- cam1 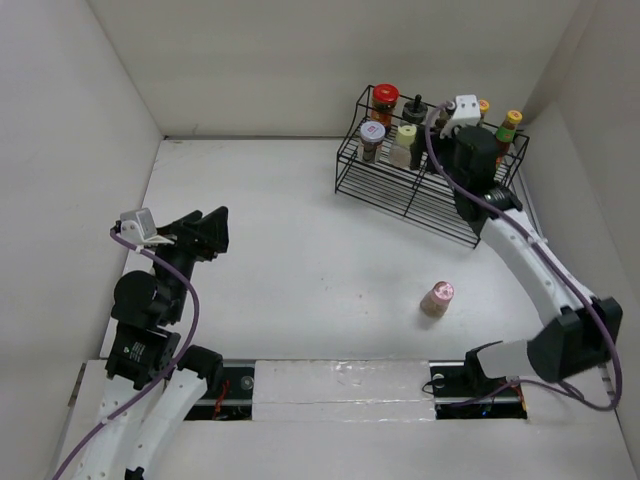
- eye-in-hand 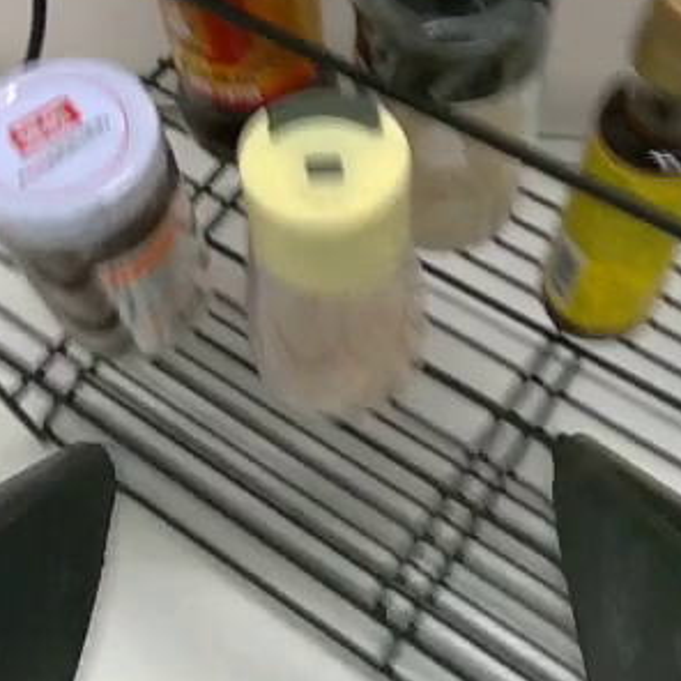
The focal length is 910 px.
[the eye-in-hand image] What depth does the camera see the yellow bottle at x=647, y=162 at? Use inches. 9.5 inches
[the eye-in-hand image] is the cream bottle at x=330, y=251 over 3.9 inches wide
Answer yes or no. No
